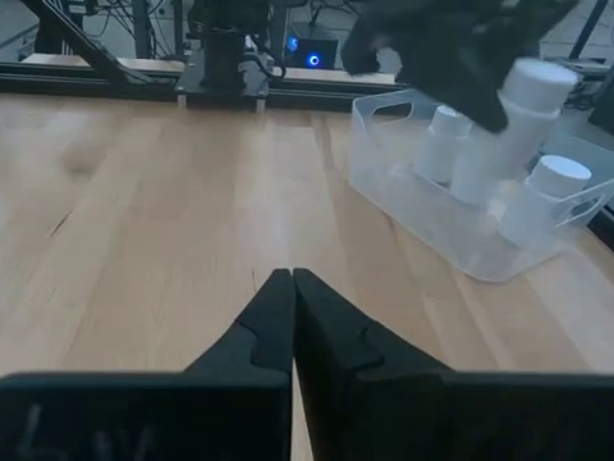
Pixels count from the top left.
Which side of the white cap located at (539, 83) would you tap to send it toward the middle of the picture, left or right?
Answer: Right
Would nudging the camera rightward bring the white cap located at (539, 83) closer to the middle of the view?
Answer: Yes
